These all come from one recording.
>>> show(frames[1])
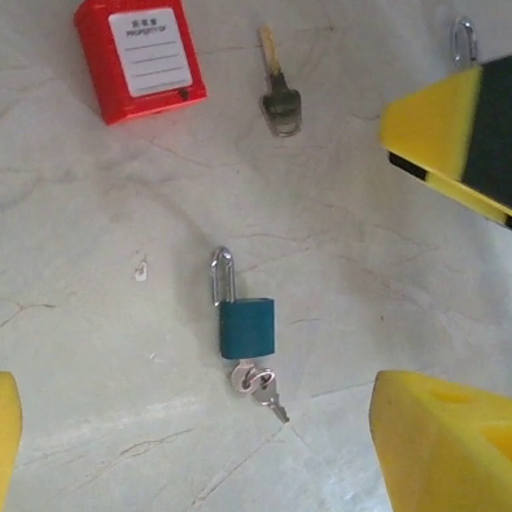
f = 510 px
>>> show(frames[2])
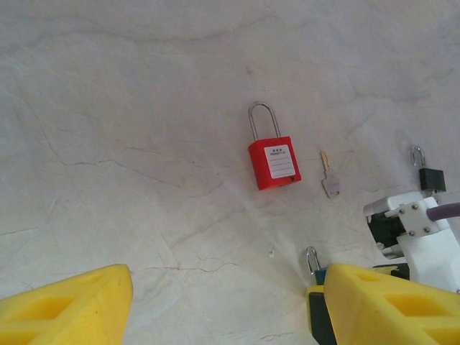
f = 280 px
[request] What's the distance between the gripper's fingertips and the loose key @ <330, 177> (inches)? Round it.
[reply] 10
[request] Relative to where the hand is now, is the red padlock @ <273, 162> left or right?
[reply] right
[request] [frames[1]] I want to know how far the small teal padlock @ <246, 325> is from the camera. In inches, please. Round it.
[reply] 9
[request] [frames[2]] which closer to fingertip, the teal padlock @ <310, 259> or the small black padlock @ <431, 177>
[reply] teal padlock
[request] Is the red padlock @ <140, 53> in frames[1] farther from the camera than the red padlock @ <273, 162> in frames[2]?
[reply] No.
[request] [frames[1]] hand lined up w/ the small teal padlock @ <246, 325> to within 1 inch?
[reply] No.
